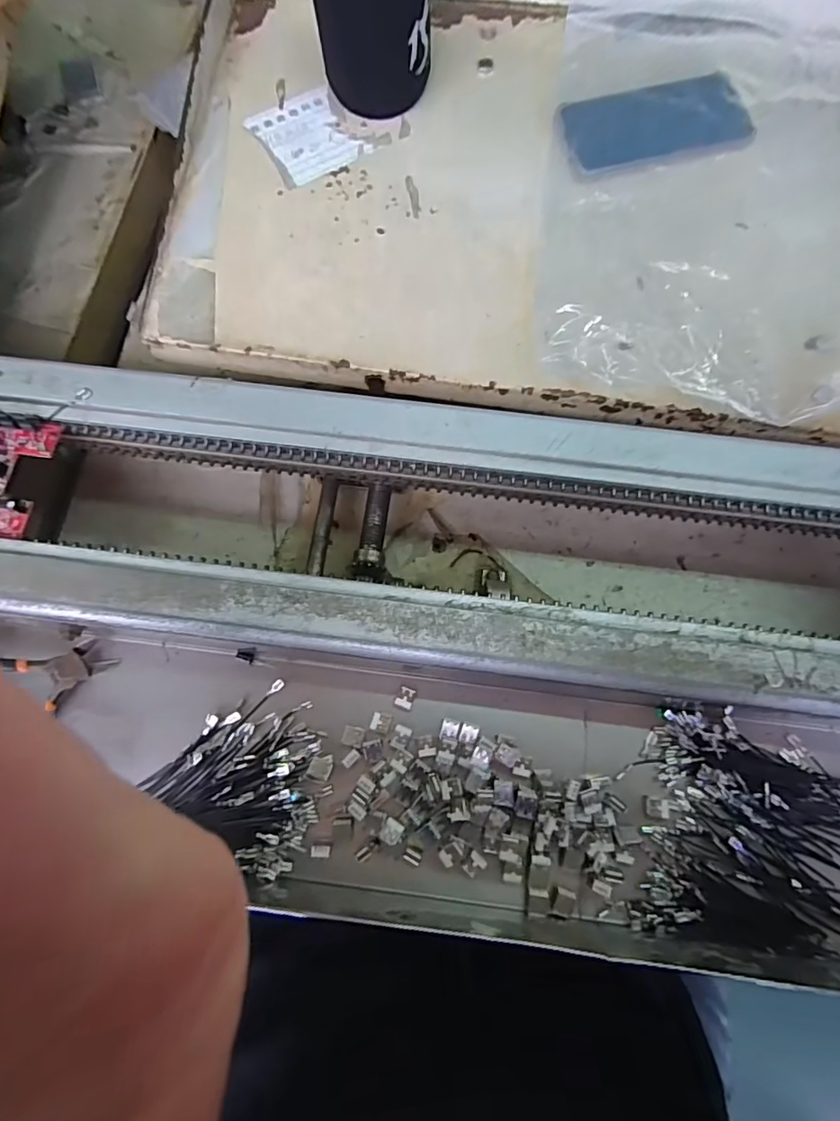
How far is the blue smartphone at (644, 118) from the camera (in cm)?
45.7
